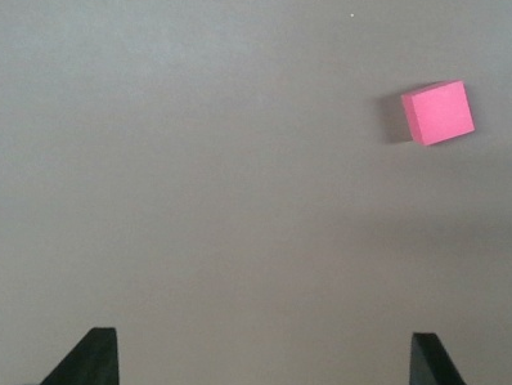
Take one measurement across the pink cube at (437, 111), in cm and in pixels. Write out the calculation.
Actual span ≈ 6.4 cm
Endpoints: (430, 85), (445, 139)
Span in pixels = √((445 - 430)² + (139 - 85)²) = 56 px
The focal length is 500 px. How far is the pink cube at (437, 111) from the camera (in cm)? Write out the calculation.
Depth = focal length × actual span / span in pixels = 500 × 6.4 / 56 = 57.1 cm
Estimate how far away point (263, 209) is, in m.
0.65
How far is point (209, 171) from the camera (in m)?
0.64
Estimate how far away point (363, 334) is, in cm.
67.4
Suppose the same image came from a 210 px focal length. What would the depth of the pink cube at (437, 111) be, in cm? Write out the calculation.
Depth = focal length × actual span / span in pixels = 210 × 6.4 / 56 = 24.0 cm
